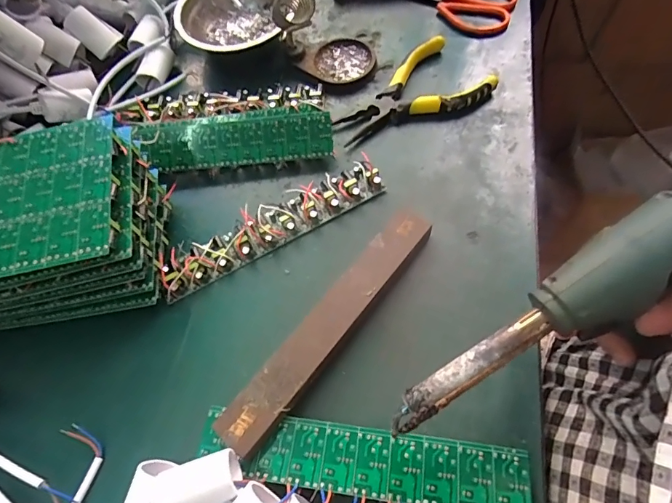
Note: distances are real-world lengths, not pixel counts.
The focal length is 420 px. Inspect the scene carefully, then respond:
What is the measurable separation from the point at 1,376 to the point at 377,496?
308 millimetres

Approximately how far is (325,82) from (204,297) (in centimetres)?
23.9

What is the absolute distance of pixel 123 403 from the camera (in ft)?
1.015

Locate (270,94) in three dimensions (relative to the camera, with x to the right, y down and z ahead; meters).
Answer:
(-0.063, -0.152, 0.410)

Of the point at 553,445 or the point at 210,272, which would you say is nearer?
the point at 553,445

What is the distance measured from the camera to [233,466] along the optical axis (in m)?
0.257

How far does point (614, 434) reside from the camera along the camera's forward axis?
251 millimetres

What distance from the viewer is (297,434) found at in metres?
0.272

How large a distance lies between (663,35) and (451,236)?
0.631 meters

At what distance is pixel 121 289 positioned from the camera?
0.309 metres

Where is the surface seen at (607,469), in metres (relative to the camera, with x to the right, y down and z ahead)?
(0.157, 0.126, 0.244)

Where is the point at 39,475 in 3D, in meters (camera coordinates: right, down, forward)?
(-0.198, 0.149, 0.281)

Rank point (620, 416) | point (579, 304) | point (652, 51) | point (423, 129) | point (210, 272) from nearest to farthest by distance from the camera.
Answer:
point (579, 304) < point (620, 416) < point (210, 272) < point (423, 129) < point (652, 51)

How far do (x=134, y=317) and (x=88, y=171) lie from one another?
11.9cm

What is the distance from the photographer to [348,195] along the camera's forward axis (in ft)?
1.171

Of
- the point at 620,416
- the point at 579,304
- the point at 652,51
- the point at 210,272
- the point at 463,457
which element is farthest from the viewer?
the point at 652,51

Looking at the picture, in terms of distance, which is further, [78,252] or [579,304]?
[78,252]

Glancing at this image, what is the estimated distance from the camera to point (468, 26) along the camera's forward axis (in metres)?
0.427

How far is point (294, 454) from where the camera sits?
0.266 metres

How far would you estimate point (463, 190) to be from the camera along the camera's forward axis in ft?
1.164

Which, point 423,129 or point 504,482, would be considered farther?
point 423,129

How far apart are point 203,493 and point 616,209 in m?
0.909

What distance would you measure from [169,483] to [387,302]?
0.187 m
